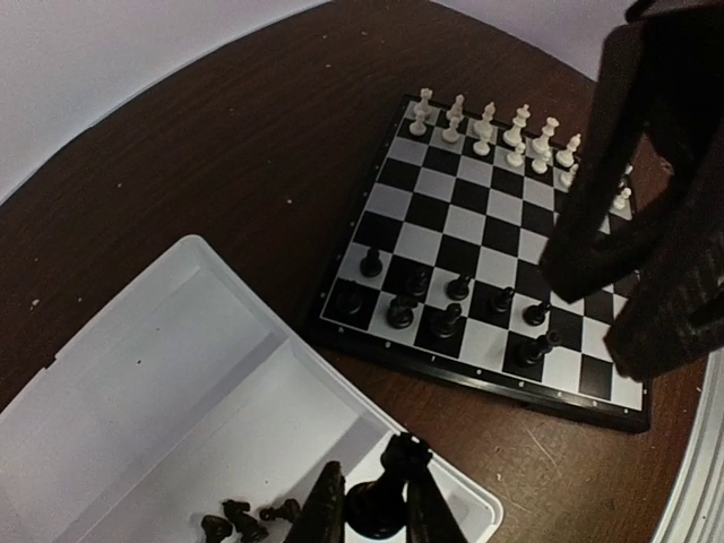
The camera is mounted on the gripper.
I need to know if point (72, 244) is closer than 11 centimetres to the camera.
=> No
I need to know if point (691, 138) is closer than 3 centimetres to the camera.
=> No
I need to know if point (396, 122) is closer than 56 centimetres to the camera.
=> Yes
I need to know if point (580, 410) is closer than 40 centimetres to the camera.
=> Yes
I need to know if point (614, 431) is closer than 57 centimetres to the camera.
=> Yes
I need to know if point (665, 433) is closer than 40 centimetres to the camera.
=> Yes
